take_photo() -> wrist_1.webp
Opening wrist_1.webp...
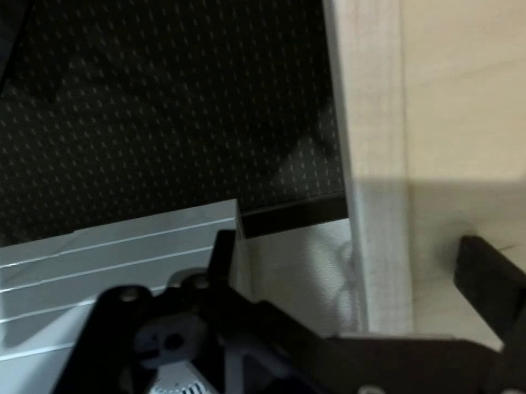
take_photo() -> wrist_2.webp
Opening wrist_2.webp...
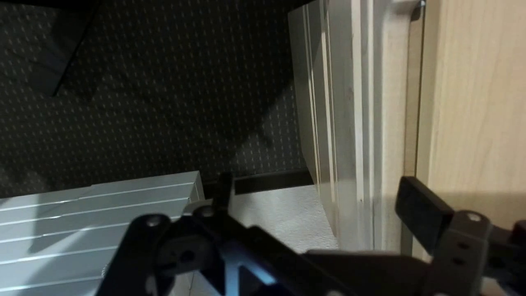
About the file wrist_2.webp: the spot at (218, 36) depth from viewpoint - 890 mm
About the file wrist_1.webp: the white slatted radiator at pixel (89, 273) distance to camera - 641 mm
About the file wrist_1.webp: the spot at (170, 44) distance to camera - 800 mm
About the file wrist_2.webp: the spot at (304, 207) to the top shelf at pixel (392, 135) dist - 657 mm
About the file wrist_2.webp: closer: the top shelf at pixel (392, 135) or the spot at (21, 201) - the top shelf at pixel (392, 135)
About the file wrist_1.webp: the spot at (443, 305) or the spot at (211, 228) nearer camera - the spot at (443, 305)
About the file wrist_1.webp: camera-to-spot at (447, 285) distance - 166 mm
